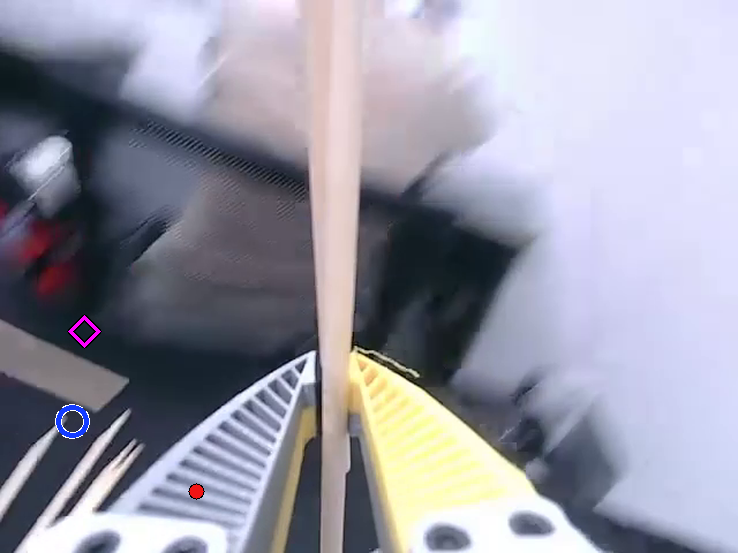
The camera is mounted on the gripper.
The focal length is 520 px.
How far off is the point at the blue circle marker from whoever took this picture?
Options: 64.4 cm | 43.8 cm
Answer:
43.8 cm
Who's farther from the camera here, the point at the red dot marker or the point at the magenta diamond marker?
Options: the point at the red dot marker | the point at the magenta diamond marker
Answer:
the point at the magenta diamond marker
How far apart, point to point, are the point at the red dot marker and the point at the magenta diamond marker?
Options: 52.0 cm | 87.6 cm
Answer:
52.0 cm
